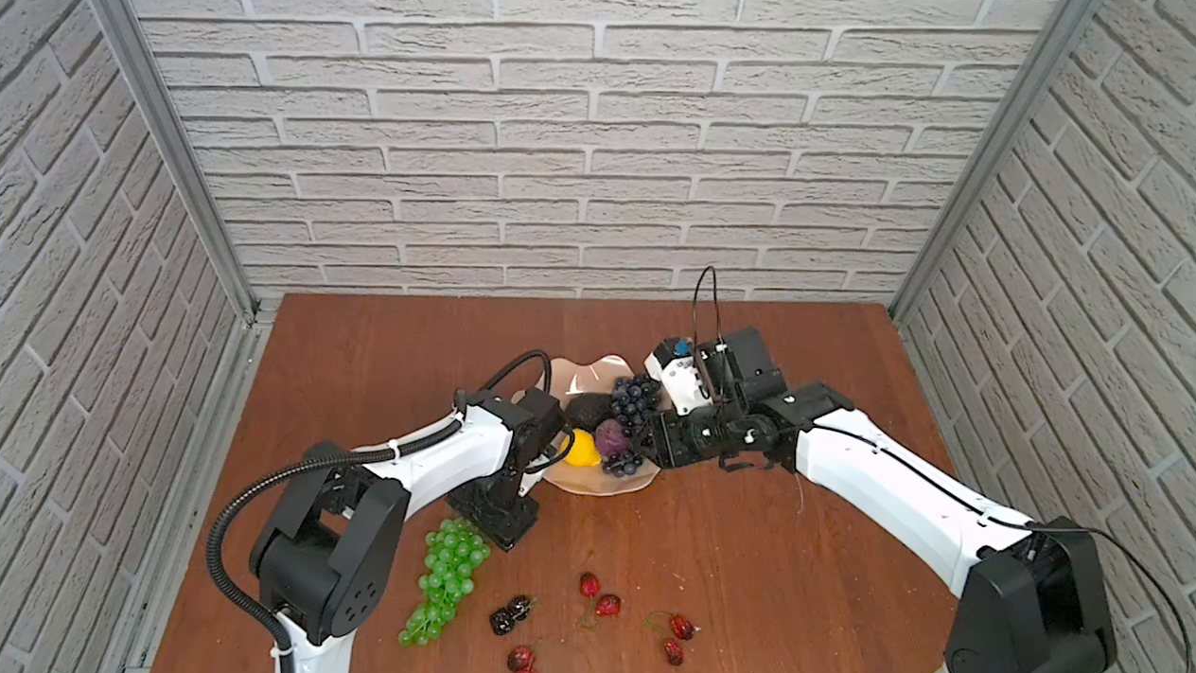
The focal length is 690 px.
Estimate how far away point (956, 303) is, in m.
1.137
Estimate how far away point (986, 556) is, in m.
0.472
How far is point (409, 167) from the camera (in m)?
1.068
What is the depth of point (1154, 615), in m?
0.758
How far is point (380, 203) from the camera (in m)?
1.124
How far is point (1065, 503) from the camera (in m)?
0.889
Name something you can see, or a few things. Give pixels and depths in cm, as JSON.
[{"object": "purple fake fig", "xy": [610, 436], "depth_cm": 100.1}, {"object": "black fake berry pair", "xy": [502, 620], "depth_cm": 86.0}]
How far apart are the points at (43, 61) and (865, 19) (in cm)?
99.2
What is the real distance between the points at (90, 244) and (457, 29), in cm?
53.4
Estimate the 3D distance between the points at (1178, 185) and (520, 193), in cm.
81.4
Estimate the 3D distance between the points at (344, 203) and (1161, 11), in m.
1.083
